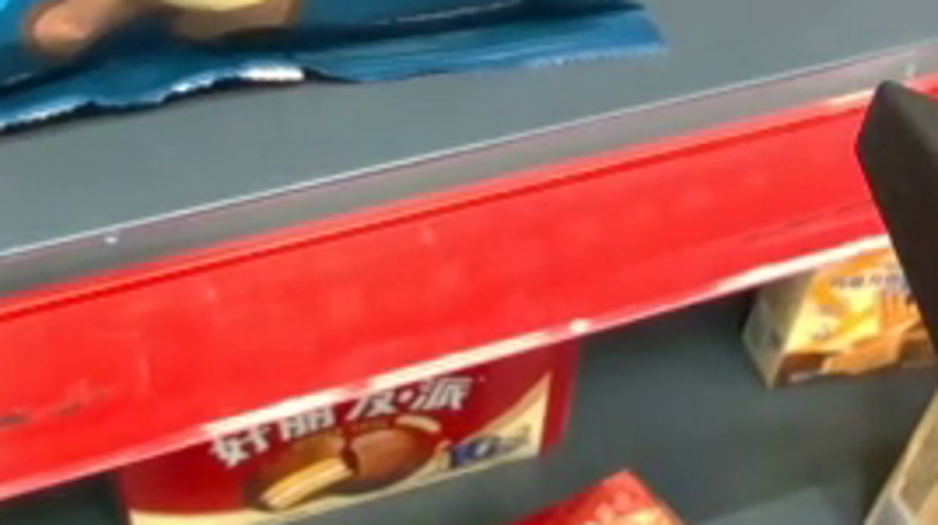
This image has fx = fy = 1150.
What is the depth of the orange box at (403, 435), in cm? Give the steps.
Real size: about 25.6 cm
Edges: (128, 509), (568, 391)
Size in the image = sqrt((568 - 128)^2 + (509 - 391)^2) = 456 px
Depth = focal length * real size / size in the image = 1150 * 25.6 / 456 = 64.6 cm
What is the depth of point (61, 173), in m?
0.25
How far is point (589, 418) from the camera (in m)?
0.71
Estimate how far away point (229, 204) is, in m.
0.24
